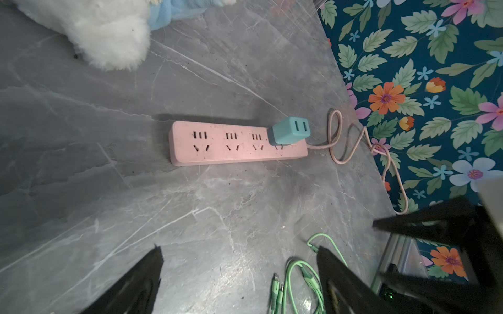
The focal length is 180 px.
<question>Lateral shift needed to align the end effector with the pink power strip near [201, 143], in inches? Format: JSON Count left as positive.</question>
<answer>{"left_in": 1.9}</answer>
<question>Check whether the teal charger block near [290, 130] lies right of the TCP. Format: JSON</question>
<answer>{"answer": true}</answer>
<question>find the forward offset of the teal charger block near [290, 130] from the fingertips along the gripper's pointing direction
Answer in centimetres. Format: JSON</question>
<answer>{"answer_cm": 15.7}</answer>
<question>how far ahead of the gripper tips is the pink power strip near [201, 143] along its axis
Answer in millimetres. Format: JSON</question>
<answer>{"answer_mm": 124}</answer>
